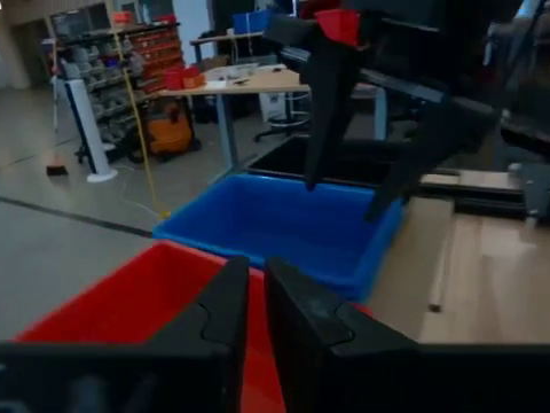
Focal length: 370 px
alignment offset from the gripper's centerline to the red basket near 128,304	left 7.6 cm, then down 8.5 cm
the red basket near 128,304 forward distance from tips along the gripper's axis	11.0 cm
